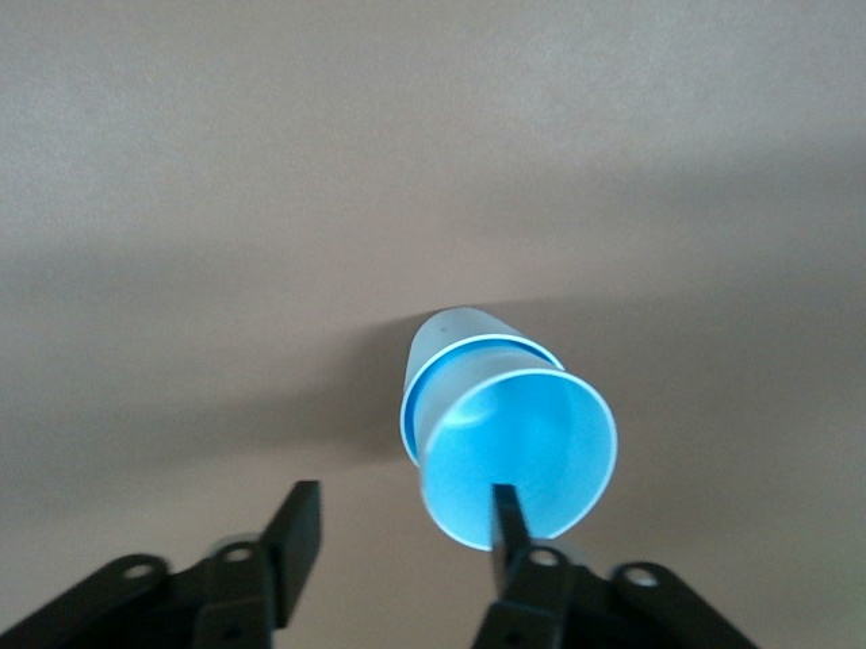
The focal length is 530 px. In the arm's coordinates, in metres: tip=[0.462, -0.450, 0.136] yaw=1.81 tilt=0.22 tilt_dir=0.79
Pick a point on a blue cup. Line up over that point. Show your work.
Blue cup: pixel (485, 384)
Spot straight below the gripper: (389, 372)
Gap right in the picture ≈ 0.031 m
Gap up in the picture ≈ 0.037 m (measured parallel to the ground, though from here the point appears below the landing spot)
Picture right, in the arm's axes = (cos(yaw), sin(yaw)) = (cos(1.81), sin(1.81)) = (-0.237, 0.972)
Picture up, in the arm's axes = (-sin(yaw), cos(yaw)) = (-0.972, -0.237)
Move = gap right × picture right + gap up × picture up = 0.031 × (-0.237, 0.972) + 0.037 × (-0.972, -0.237) = (-0.043, 0.021) m
Target = tip + move = (0.462, -0.450) + (-0.043, 0.021) = (0.419, -0.429) m
Length of the move = √((-0.043)² + 0.021²) = 0.048 m
Already lined up (within 0.02 m)? 0.048 ≥ 0.02, so no
